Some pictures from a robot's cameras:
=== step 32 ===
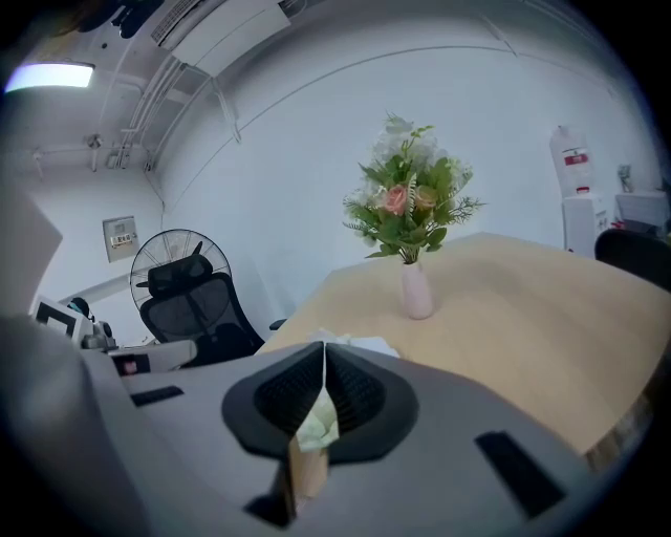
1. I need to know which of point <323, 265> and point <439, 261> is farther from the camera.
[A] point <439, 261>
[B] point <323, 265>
[B] point <323, 265>
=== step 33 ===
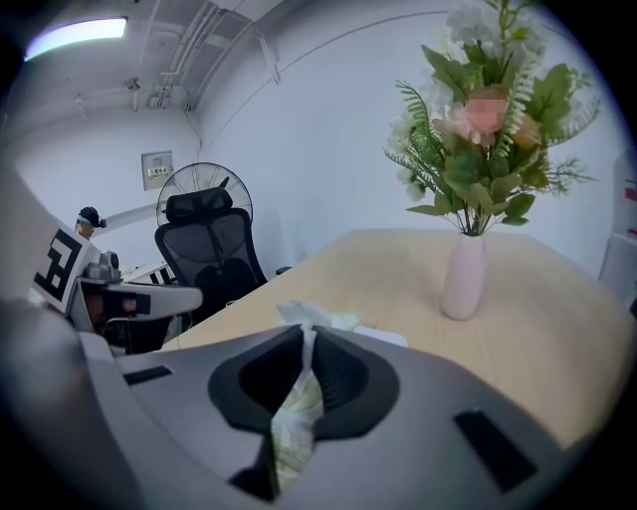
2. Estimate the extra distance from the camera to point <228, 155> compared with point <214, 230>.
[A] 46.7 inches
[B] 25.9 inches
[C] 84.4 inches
[B] 25.9 inches
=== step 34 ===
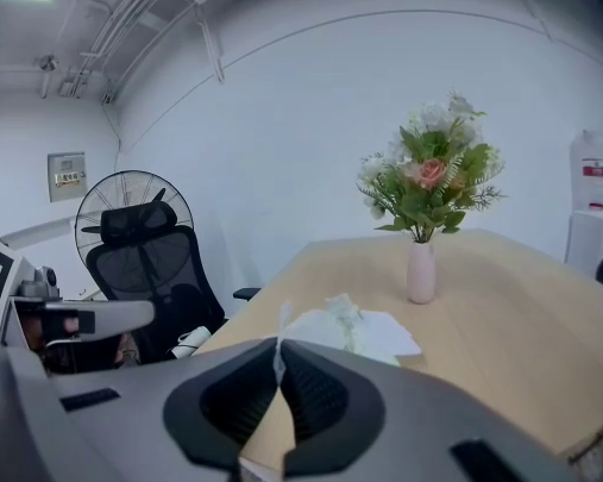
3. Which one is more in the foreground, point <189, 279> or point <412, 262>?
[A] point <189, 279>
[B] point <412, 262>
[B] point <412, 262>
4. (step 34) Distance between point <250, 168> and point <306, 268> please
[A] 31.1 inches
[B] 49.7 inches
[A] 31.1 inches
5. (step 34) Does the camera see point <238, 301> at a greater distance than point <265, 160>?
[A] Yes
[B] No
[A] Yes
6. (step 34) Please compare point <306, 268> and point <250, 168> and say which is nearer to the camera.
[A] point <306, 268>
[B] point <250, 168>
[A] point <306, 268>
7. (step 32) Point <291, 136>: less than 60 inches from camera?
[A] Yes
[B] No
[A] Yes
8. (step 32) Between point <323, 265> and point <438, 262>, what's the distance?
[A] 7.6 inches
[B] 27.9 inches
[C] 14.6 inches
[B] 27.9 inches
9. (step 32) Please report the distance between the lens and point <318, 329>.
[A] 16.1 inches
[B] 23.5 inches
[A] 16.1 inches
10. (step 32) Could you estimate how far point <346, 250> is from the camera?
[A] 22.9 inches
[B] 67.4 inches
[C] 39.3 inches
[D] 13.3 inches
[C] 39.3 inches
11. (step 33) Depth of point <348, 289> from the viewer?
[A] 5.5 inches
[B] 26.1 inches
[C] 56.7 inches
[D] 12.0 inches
[D] 12.0 inches
